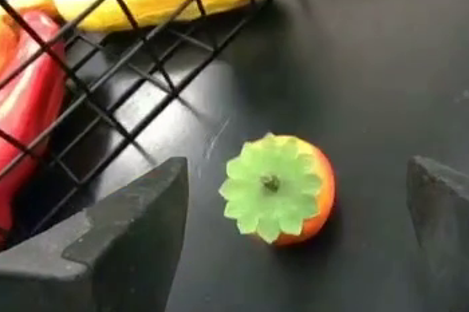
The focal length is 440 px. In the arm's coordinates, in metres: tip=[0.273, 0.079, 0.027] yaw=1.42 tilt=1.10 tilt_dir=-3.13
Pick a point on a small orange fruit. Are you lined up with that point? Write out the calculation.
Small orange fruit: at (278, 188)
Going straight down, the gripper lands at: (313, 204)
Offset right in the picture: about -0.010 m
Offset up in the picture: about 0.005 m
Picture right, in the arm's axes = (cos(yaw), sin(yaw)) = (cos(1.42), sin(1.42)) = (0.150, 0.989)
Picture up, in the arm's axes = (-sin(yaw), cos(yaw)) = (-0.989, 0.150)
Move = offset right * picture right + offset up * picture up = -0.010 * (0.150, 0.989) + 0.005 * (-0.989, 0.150) = (-0.006, -0.009) m
New position = tip + move = (0.273, 0.079) + (-0.006, -0.009) = (0.267, 0.070) m
Distance to move = sqrt((-0.006)^2 + (-0.009)^2) = 0.011 m
Lined up (within 0.02 m)? 0.011 < 0.02, so yes
